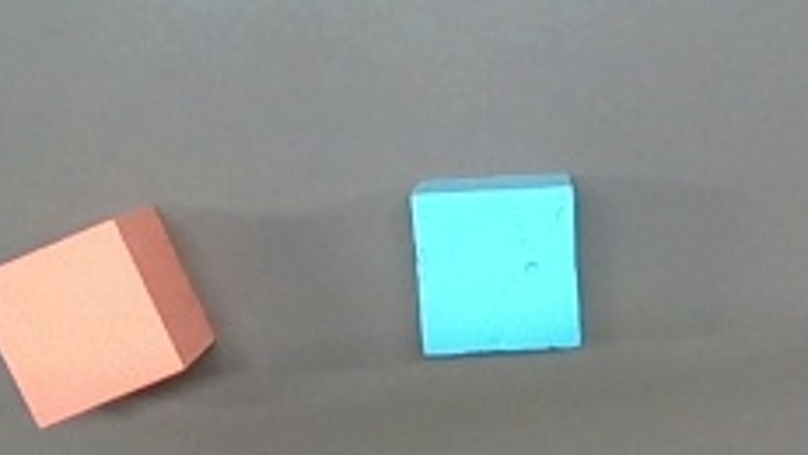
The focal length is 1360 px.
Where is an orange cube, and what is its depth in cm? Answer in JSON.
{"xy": [96, 320], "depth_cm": 49.1}
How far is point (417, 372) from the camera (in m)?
0.56
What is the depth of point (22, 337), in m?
0.49
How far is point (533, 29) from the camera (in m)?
0.53
